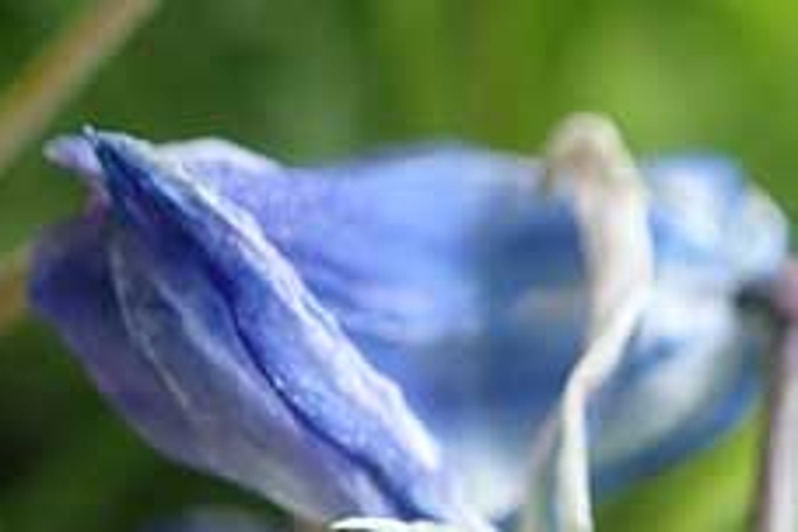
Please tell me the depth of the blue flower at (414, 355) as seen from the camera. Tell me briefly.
Around 8.4 centimetres.
